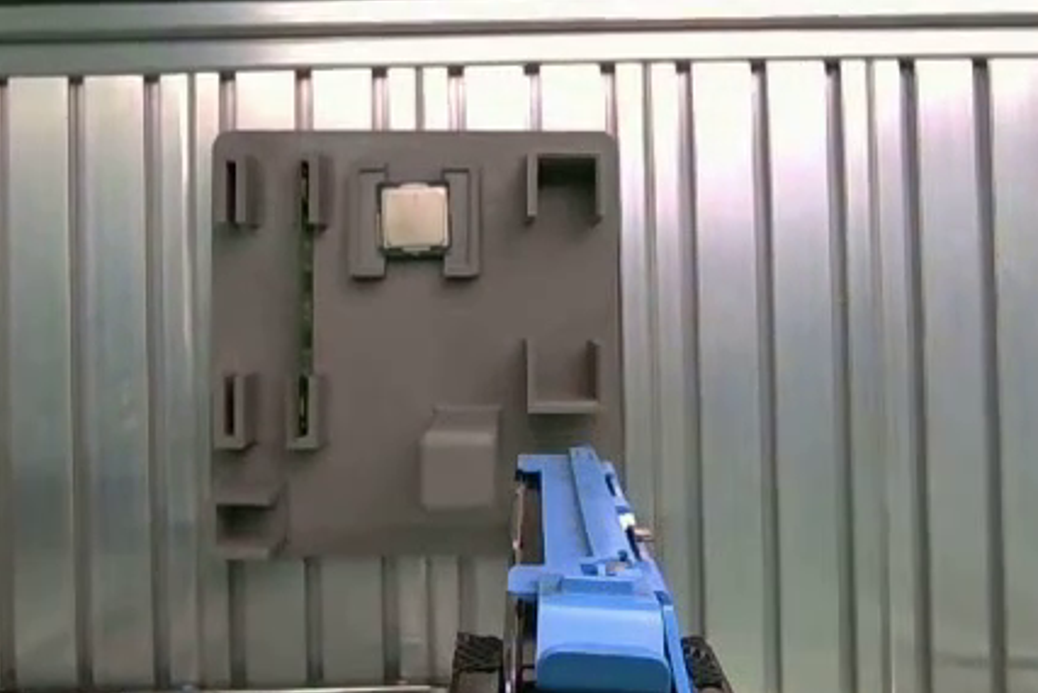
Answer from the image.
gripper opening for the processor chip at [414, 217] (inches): 1.3
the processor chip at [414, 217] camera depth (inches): 18.8
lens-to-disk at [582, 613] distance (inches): 4.9
